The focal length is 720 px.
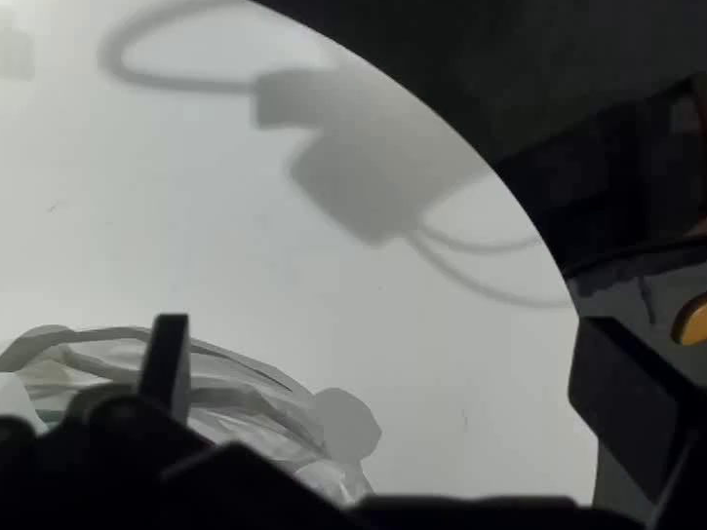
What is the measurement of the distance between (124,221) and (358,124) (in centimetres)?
16.0

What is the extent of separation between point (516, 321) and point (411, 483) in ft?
0.532

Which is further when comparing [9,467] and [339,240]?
[339,240]

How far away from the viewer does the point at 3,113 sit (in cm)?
38.6

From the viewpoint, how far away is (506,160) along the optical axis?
152.7cm

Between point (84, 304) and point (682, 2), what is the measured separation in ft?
4.644

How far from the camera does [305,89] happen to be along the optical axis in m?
0.434

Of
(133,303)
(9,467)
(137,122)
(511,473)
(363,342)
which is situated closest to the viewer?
(9,467)

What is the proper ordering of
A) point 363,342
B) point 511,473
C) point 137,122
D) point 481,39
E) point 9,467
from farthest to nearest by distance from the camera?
point 481,39 → point 511,473 → point 363,342 → point 137,122 → point 9,467

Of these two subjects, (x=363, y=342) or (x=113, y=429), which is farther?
(x=363, y=342)

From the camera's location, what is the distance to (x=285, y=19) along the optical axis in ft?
1.345

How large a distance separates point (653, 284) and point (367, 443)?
0.638m

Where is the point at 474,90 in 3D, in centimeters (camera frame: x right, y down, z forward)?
(23.2, -34.4, 144.0)

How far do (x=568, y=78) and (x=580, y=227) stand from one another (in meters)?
0.339

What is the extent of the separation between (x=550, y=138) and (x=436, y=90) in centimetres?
27.7

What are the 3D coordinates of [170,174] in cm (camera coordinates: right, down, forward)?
(-11.4, -5.6, 43.2)

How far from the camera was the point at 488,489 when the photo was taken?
633 millimetres

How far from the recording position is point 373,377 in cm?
54.6

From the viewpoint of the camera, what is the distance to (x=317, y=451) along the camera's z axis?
493 mm

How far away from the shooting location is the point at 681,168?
163.6 centimetres

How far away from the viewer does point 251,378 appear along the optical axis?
0.491 m

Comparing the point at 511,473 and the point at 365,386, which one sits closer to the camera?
the point at 365,386

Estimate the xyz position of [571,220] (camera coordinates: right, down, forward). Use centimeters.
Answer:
(46.6, -9.8, 163.6)
